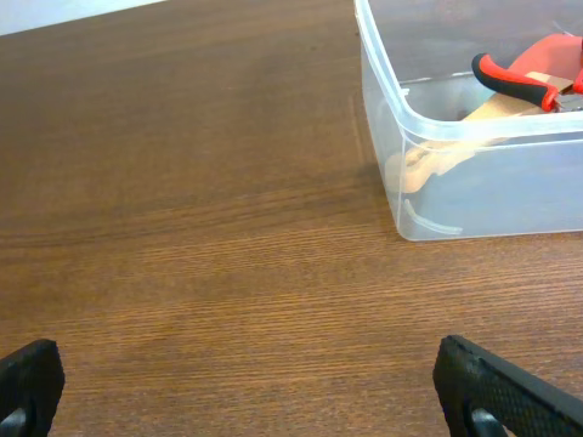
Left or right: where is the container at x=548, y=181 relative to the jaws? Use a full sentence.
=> The lateral correction needed for the container at x=548, y=181 is to the right.
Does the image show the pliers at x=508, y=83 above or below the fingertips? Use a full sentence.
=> The pliers at x=508, y=83 appears above the fingertips in the image.
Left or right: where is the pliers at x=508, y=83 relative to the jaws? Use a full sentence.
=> To reach the pliers at x=508, y=83, the hand has to go right.
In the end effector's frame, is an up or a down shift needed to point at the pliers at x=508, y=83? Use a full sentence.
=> To aim directly at the pliers at x=508, y=83, the end effector must shift, in its own frame, up.
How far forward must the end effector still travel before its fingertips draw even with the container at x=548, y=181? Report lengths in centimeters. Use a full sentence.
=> In the gripper's forward direction, the gap from the tips to the container at x=548, y=181 measures 10.4 centimeters.
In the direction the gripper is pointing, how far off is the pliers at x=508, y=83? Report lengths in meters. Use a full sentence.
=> To be level with the pliers at x=508, y=83, the gripper must still advance 0.202 meters.
